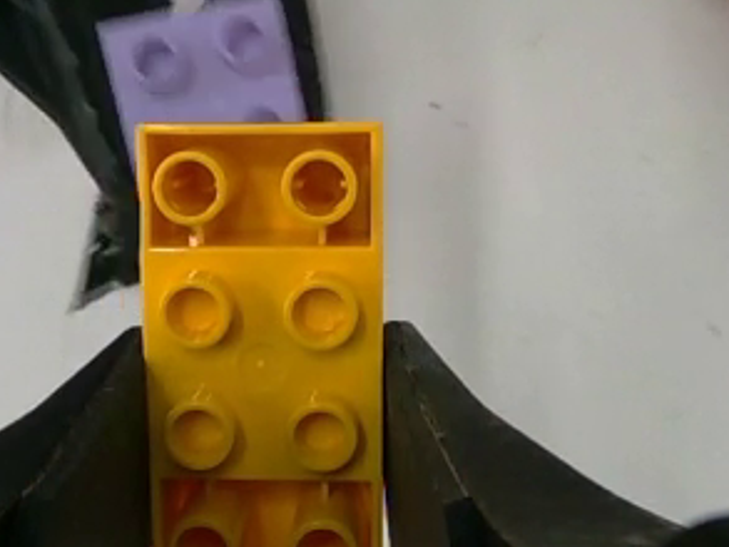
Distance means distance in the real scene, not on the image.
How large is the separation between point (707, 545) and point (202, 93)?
0.153 metres

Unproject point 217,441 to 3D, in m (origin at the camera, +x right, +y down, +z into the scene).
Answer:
(-0.019, 0.022, 0.128)

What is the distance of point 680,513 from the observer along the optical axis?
33.9cm

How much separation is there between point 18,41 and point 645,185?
0.903 feet

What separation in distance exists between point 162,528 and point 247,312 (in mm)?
31

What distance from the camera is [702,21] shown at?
17.00 inches

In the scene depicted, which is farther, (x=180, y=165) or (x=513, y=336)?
(x=513, y=336)

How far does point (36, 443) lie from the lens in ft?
0.314

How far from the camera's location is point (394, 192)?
1.558ft

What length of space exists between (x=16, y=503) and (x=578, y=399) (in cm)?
31.6

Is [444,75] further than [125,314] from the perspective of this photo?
No

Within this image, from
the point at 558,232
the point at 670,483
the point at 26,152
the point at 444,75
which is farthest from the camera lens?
the point at 26,152

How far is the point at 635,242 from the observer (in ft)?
1.300

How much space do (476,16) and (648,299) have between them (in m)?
0.196

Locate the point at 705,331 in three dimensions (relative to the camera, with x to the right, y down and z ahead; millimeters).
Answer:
(123, 21, 365)

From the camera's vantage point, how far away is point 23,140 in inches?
26.77

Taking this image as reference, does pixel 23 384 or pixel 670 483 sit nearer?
pixel 670 483

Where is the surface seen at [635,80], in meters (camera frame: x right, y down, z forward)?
(0.119, -0.085, 0.434)

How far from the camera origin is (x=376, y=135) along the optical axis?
0.127m

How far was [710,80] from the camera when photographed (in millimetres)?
415

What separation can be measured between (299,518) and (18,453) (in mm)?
47

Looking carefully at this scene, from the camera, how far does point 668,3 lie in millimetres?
446

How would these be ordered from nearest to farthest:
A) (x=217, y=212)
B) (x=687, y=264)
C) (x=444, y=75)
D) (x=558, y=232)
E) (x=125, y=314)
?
1. (x=217, y=212)
2. (x=687, y=264)
3. (x=558, y=232)
4. (x=444, y=75)
5. (x=125, y=314)
